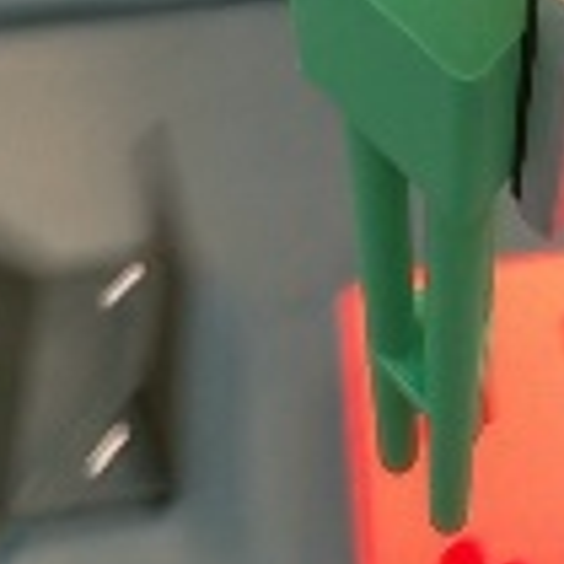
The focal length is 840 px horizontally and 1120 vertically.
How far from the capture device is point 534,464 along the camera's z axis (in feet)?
1.13

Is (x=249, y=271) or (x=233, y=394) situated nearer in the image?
(x=233, y=394)

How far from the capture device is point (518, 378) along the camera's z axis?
0.37 metres

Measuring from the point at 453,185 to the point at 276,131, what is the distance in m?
0.40

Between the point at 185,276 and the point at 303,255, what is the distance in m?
0.07

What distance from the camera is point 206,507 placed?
41.9 centimetres

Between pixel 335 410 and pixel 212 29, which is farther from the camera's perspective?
pixel 212 29

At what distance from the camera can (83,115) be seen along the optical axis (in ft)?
1.84

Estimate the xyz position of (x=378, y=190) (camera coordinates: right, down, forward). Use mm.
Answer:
(20, -14, 170)

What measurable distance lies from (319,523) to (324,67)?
0.28m

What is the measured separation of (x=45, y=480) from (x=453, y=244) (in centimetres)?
32.4

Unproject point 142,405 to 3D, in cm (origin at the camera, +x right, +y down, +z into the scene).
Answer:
(-5.8, 3.9, 37.5)

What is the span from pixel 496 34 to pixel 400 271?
0.07m

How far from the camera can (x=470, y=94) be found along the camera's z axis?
0.12 metres

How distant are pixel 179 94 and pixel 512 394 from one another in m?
0.29

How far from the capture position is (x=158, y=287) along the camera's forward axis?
1.380 feet

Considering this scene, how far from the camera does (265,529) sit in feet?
1.34

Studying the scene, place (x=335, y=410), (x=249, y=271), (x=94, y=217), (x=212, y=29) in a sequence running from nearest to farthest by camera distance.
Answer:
1. (x=335, y=410)
2. (x=249, y=271)
3. (x=94, y=217)
4. (x=212, y=29)

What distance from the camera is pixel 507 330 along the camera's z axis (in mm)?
378

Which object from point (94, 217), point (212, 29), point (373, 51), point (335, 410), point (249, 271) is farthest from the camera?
point (212, 29)

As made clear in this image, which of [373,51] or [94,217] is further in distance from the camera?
[94,217]

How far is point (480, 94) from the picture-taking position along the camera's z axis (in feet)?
0.39

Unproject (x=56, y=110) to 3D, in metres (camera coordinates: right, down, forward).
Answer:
(-0.142, -0.084, 0.567)
